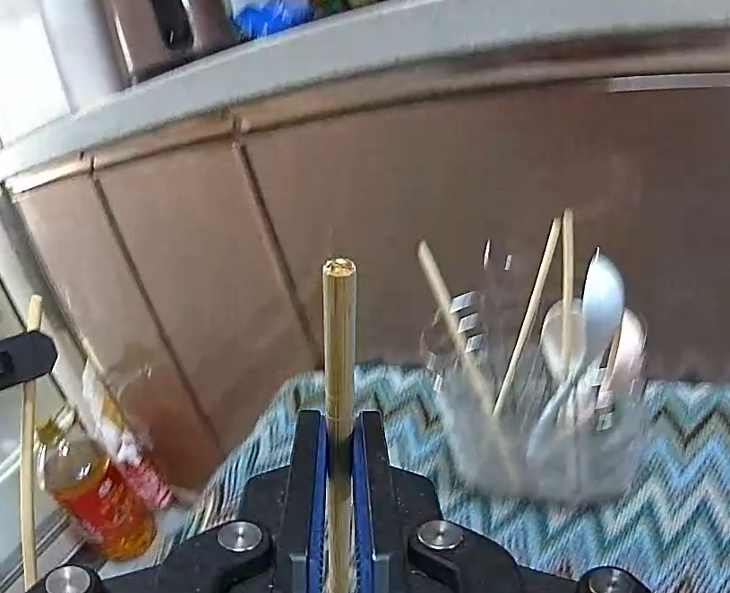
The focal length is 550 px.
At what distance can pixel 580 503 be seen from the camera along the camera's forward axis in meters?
0.350

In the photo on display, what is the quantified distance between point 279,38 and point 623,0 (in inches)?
10.58

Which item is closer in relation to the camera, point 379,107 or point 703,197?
point 703,197

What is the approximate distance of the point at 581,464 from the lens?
0.330 m

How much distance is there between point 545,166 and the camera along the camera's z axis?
1.264 feet

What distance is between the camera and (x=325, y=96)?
0.431m

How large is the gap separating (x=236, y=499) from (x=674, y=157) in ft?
1.422

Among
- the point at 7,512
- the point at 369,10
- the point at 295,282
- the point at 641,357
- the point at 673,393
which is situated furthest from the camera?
the point at 7,512

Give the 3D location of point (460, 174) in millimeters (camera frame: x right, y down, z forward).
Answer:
(75, -95, 420)

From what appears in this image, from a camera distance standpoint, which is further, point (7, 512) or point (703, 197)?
point (7, 512)

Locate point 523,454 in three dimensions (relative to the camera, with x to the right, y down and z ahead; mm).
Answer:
(106, 105, 348)

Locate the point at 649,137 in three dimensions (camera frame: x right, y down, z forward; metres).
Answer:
(0.199, -0.109, 0.336)

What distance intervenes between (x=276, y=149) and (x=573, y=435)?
0.345 metres

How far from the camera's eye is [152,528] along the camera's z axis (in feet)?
3.403

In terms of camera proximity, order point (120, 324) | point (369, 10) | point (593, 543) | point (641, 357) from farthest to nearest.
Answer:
point (120, 324) → point (369, 10) → point (593, 543) → point (641, 357)

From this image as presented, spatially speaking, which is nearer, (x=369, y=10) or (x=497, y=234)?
(x=369, y=10)

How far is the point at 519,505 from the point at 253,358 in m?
0.398

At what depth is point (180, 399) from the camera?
2.698 ft

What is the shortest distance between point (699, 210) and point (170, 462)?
0.973 m

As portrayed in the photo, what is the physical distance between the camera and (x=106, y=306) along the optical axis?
0.779 m

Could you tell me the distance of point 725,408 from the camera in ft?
1.222

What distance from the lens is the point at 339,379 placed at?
10.9cm

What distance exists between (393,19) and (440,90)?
0.063 m
